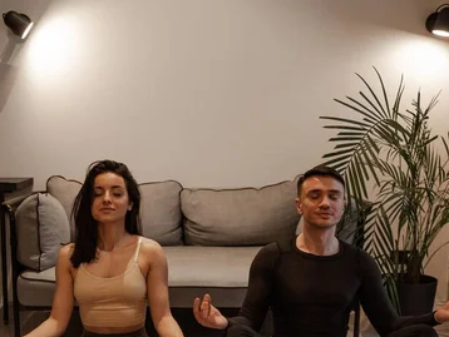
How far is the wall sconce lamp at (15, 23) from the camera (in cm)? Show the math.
Edges: (3, 13), (30, 32)
Real size ≈ 18.4 cm
Size in pixels = √((30 − 3)² + (32 − 13)²) = 33 px
Focal length ≈ 720 px
Distance = focal length × real size ÷ size in pixels = 720 × 18.4 ÷ 33 = 401.5 cm
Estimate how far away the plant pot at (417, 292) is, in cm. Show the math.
Edges: (421, 274), (420, 315)
Real size ≈ 20.3 cm
Size in pixels = √((421 − 420)² + (315 − 274)²) = 41 px
Distance = focal length × real size ÷ size in pixels = 720 × 20.3 ÷ 41 = 356.5 cm
